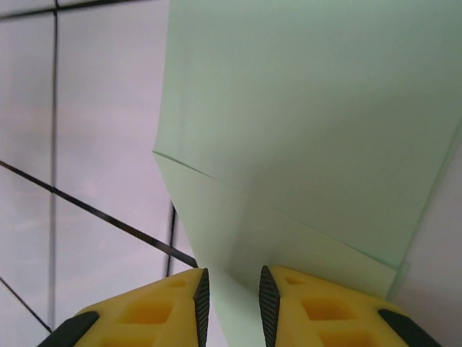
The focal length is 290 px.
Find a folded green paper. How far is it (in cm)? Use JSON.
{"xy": [303, 137], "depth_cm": 8.3}
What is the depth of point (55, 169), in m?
0.168
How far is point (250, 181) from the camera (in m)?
0.094
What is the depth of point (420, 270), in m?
0.070
